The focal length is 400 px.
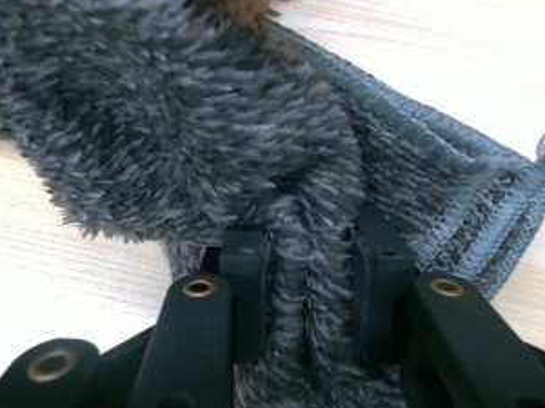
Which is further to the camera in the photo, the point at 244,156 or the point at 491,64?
the point at 491,64

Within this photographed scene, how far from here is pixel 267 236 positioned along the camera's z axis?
87 millimetres

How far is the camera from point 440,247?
0.105 meters

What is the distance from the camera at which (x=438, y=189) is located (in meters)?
0.107

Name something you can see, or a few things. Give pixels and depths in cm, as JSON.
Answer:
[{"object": "grey cloth", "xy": [180, 118], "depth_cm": 8.0}]

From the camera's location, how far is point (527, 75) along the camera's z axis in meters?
0.153

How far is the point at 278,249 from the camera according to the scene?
8.7 centimetres

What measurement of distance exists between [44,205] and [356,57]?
0.418 feet

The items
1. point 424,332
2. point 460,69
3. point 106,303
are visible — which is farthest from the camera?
point 460,69

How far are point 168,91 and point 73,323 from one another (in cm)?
9.3

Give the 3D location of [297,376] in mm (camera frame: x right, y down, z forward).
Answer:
(6, 39, 90)

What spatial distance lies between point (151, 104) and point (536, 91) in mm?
146

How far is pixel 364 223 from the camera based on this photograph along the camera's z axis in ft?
0.287

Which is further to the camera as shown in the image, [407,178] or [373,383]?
[407,178]

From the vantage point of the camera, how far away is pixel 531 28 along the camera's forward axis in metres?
0.157

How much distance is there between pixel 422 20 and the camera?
0.511 feet

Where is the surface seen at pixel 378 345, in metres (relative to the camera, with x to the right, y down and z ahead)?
(0.021, 0.028, 0.080)

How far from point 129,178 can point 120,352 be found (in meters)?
0.040
